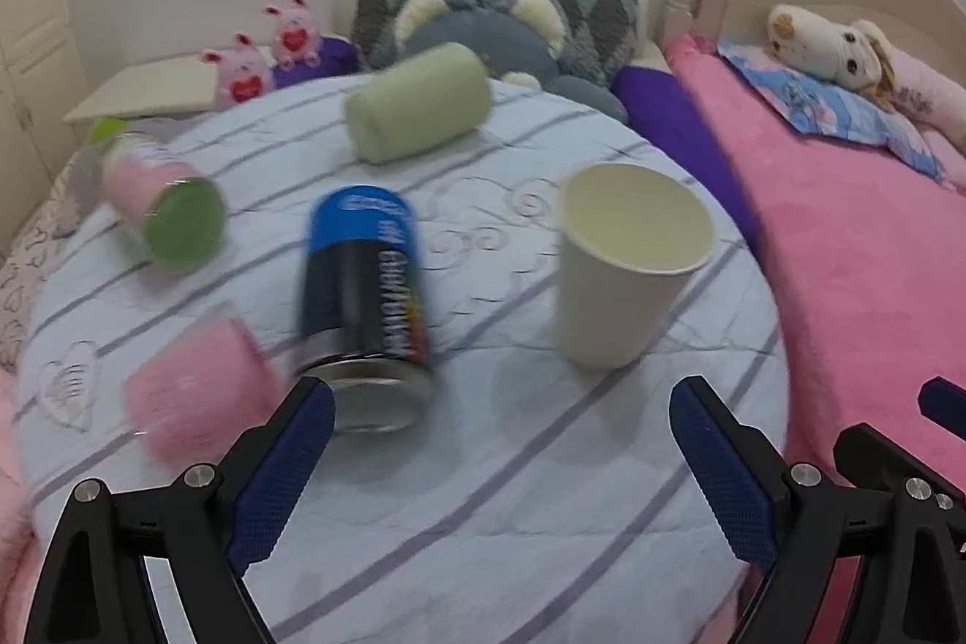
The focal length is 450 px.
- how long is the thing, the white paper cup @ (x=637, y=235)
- 9.3 centimetres
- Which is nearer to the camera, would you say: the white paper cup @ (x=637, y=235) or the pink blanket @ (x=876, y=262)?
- the white paper cup
